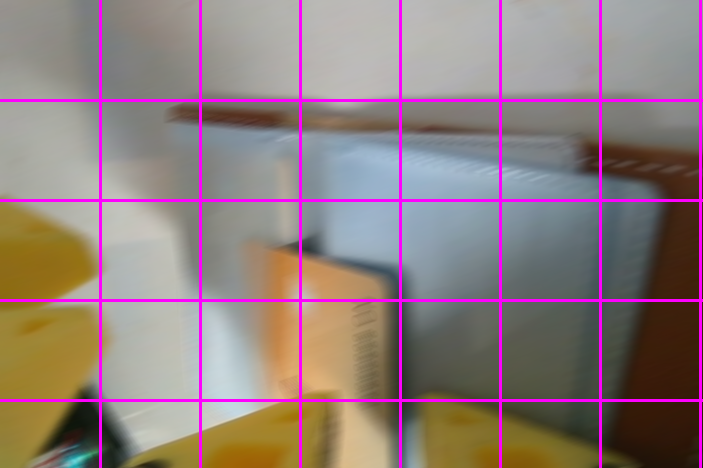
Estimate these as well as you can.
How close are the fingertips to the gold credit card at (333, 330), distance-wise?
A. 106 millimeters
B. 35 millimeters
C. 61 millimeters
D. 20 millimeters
D
